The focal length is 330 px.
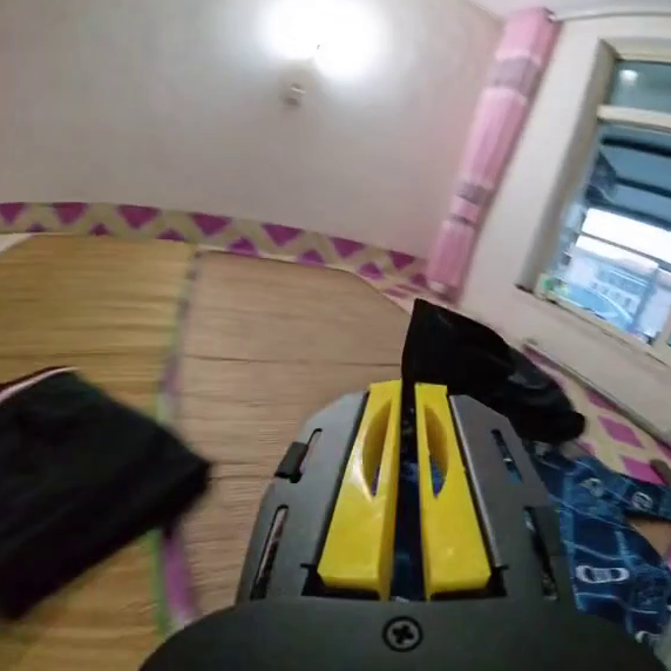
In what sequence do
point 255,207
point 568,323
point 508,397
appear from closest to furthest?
point 508,397 → point 568,323 → point 255,207

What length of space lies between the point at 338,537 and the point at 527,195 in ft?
7.12

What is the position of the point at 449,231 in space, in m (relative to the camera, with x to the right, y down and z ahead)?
(0.716, -0.696, 2.031)

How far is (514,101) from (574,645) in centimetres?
243.4

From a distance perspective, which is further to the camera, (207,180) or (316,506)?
(207,180)

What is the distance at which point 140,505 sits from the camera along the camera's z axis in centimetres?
35.1

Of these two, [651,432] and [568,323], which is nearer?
[651,432]

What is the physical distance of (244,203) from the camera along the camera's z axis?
188.0 cm

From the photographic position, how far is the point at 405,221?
7.085ft

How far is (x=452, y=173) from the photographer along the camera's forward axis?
6.685 ft

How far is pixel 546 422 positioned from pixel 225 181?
1.95 meters

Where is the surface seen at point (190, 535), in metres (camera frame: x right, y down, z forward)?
(-0.207, 0.251, 0.375)

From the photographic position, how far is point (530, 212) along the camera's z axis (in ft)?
5.45

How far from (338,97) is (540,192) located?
4.255ft

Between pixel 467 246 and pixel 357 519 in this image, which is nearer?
pixel 357 519

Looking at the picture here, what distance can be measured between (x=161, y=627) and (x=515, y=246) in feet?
7.03

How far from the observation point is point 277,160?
5.962 ft

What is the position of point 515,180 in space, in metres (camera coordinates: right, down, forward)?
(1.061, -1.017, 1.756)

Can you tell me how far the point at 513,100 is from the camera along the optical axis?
1601mm

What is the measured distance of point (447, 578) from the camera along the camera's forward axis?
0.05m

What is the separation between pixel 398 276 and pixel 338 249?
1.629 ft

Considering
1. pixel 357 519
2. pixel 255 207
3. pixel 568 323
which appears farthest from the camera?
pixel 255 207

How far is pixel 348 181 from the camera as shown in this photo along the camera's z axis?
1.96 meters
